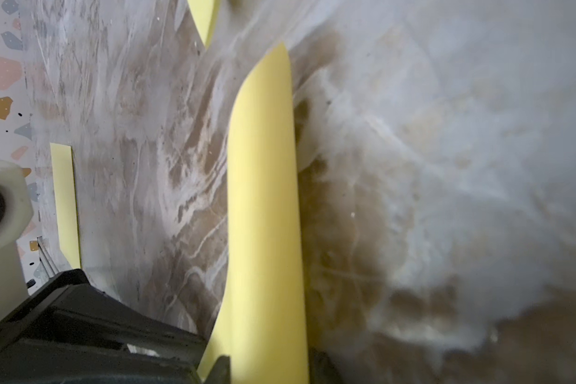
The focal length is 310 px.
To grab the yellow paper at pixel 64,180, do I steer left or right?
left

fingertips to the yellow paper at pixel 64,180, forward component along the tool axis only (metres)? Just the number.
0.276

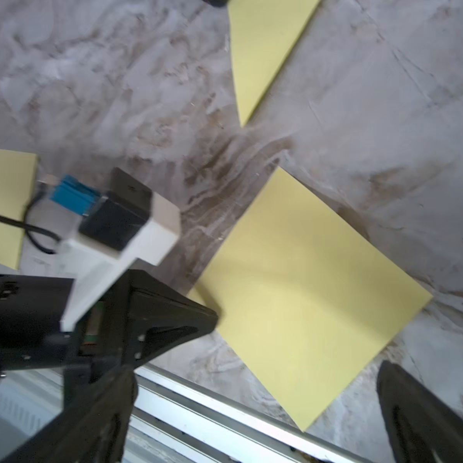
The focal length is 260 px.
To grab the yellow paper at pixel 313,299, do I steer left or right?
right

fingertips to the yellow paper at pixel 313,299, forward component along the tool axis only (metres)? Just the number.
0.103

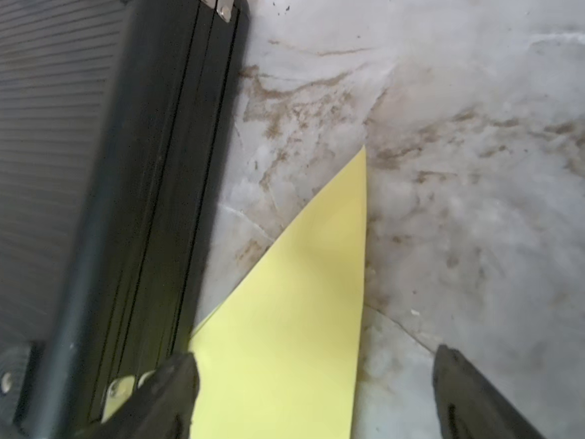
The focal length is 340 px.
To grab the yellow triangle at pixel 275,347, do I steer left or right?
left

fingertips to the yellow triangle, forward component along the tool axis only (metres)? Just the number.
0.037

